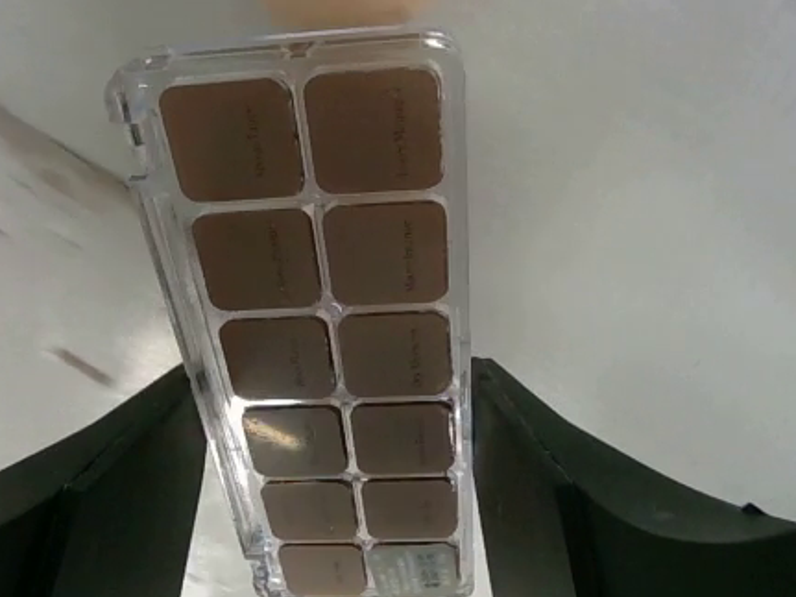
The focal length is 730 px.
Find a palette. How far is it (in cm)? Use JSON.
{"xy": [300, 189], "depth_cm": 11.2}
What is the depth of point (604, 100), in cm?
15.1
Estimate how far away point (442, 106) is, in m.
0.105
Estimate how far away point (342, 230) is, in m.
0.115
